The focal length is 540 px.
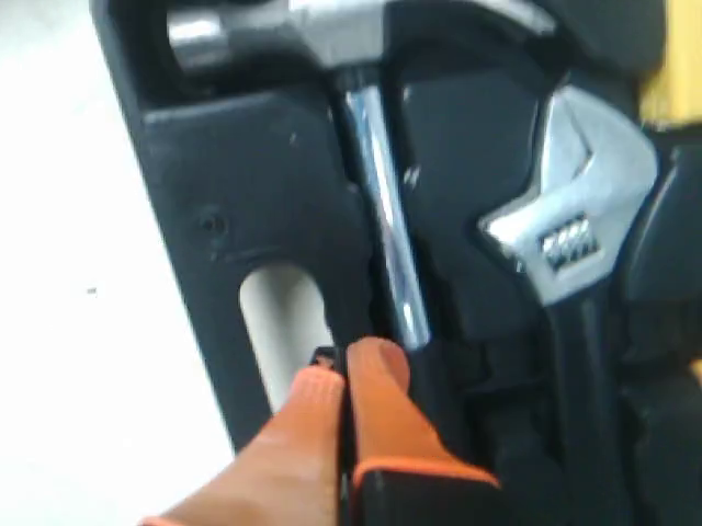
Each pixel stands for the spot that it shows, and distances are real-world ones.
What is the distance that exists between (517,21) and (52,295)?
15.6 centimetres

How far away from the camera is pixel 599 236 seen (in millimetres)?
156

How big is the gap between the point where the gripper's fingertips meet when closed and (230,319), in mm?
42

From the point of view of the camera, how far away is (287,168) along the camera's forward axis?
0.14m

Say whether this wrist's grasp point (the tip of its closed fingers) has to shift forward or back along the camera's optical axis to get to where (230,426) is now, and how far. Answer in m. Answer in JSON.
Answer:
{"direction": "forward", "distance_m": 0.030}

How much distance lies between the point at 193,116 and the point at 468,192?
7.6cm

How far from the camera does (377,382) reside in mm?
96

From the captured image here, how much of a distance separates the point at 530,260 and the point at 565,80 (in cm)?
5.0

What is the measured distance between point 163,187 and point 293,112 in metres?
0.04

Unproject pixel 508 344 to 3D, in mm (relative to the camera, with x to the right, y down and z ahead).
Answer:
(49, 32, 166)

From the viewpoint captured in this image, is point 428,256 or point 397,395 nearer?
point 397,395

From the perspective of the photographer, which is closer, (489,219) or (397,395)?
(397,395)

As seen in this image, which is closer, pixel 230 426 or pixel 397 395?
pixel 397 395

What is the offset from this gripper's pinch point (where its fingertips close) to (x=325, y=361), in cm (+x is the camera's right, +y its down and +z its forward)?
(-0.4, -0.9, -1.6)

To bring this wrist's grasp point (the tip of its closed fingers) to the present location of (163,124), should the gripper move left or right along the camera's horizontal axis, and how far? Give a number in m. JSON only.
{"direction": "left", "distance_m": 0.045}

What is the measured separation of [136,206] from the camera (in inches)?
6.53

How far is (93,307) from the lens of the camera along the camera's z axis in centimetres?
17.3

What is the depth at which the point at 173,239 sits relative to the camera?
0.459ft

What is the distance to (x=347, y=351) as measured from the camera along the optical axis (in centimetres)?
11.0

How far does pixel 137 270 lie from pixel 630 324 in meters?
0.16

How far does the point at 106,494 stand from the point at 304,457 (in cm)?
15.3

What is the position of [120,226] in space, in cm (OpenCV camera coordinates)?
(-7.0, -0.5, 16.7)

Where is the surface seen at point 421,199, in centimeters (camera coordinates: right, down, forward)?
(2.0, -1.1, 15.1)

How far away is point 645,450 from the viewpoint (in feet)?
0.57

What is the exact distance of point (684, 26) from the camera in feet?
0.46
